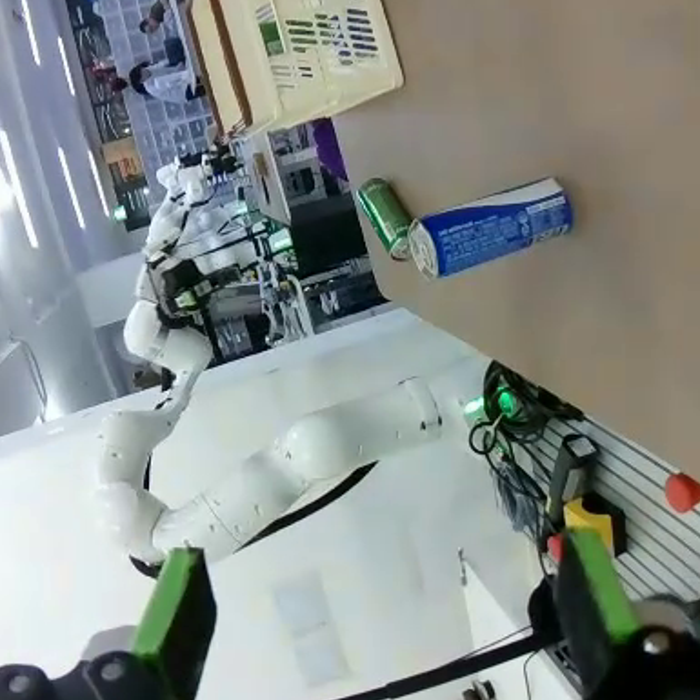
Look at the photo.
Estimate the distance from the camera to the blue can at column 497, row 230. Roughly 50.4 cm from the viewpoint.
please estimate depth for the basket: Looks like 71.6 cm.
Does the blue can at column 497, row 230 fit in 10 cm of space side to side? yep
